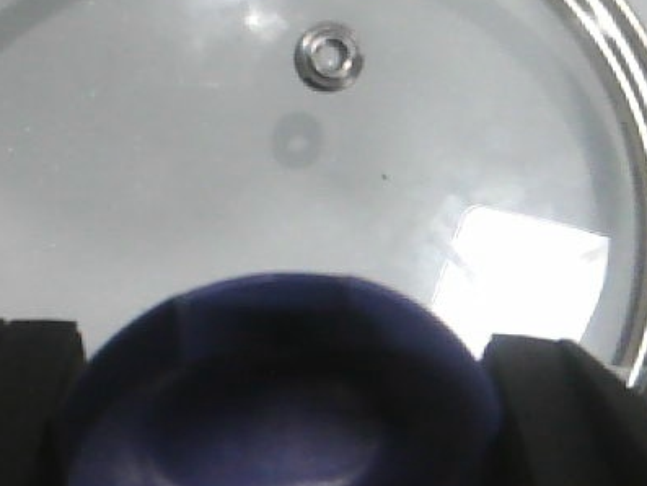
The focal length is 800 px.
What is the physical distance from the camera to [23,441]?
0.276 ft

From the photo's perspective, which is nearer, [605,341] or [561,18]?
[561,18]

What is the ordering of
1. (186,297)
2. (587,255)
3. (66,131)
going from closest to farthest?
(186,297), (66,131), (587,255)

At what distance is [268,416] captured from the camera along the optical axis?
3.64 inches

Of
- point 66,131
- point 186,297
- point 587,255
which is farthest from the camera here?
point 587,255

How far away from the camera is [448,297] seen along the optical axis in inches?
7.18

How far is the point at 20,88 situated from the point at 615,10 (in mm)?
117

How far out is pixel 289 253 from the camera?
17.7 centimetres

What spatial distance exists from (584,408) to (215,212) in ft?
0.31

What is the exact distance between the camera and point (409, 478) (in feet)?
0.32

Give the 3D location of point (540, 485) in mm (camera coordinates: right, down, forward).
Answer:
(22, 25, 87)

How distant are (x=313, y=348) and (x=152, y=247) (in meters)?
0.09

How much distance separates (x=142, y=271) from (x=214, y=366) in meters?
0.09

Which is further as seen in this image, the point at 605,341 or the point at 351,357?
the point at 605,341

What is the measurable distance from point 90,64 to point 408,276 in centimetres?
8.2

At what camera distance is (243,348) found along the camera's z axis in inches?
3.48

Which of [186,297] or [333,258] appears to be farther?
[333,258]

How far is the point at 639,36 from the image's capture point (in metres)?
0.16

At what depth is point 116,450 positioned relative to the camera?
91mm

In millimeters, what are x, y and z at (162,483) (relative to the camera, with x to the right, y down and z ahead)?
(-19, 28, 93)

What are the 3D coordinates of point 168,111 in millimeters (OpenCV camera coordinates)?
(-32, -27, 161)

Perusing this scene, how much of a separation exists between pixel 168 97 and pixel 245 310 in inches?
3.36

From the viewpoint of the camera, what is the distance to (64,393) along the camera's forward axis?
0.304 ft
